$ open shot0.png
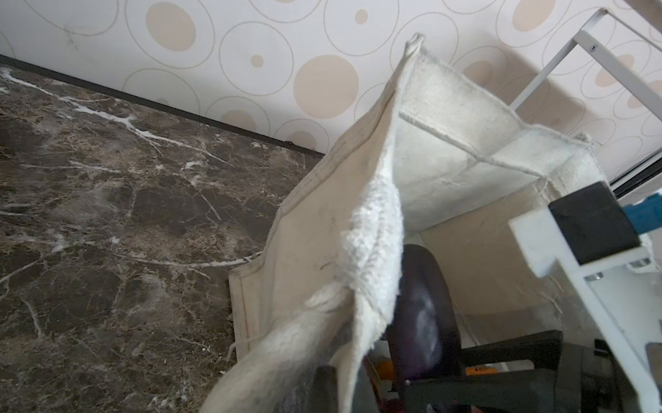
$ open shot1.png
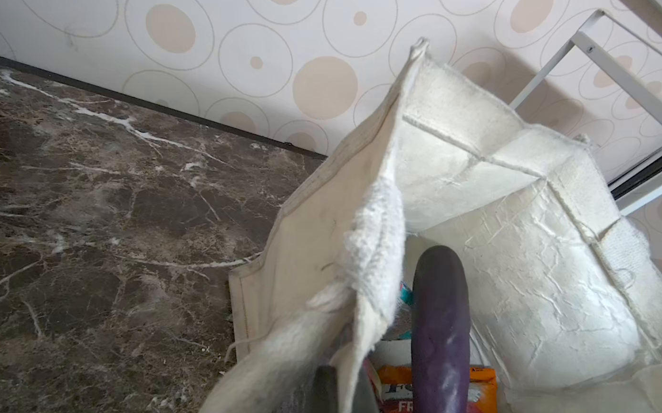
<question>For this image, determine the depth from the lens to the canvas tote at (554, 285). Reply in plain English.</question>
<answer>About 23.3cm.</answer>
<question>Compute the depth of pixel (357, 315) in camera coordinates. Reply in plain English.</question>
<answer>Its depth is about 8.0cm.</answer>
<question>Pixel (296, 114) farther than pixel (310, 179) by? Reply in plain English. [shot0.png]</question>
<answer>Around 36.2cm deeper.</answer>
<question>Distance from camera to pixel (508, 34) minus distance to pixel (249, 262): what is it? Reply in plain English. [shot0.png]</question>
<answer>My estimate is 10.1cm.</answer>
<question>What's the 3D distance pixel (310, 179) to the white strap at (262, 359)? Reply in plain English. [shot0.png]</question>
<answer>About 10.5cm, straight-line.</answer>
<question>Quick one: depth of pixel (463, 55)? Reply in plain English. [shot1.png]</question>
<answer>It's 49.2cm away.</answer>
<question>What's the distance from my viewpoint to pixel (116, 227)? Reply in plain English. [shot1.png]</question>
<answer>34.0cm from the camera.</answer>
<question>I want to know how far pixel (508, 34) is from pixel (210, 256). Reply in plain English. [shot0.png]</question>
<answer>It's about 51.6cm.</answer>
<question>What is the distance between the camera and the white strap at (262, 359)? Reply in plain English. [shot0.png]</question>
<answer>It's roughly 8.4cm from the lens.</answer>
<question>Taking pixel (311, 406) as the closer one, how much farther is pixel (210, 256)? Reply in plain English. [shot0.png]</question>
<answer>About 29.0cm.</answer>
